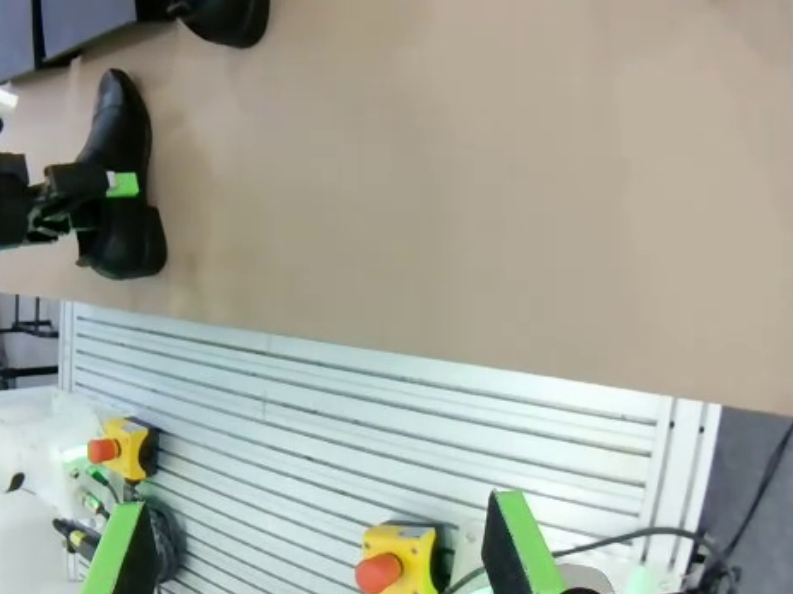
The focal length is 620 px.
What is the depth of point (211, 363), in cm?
85.9
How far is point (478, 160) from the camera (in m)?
0.463
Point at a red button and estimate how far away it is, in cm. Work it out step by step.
Pixel: (375, 570)
Endpoints: (356, 581), (402, 566)
Size in the image = sqrt((402 - 356)^2 + (581 - 566)^2) = 48 px
Actual size ≈ 4.9 cm
Depth = focal length * actual size / size in the image = 620 * 4.9 / 48 = 63.3 cm
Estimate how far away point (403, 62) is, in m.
0.497
